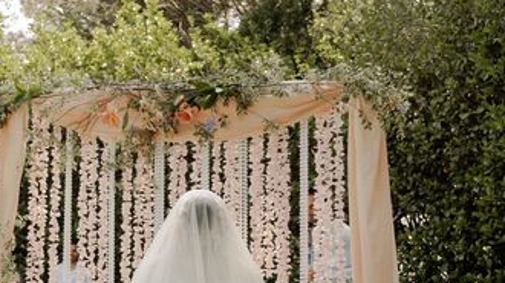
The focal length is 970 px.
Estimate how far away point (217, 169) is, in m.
6.801
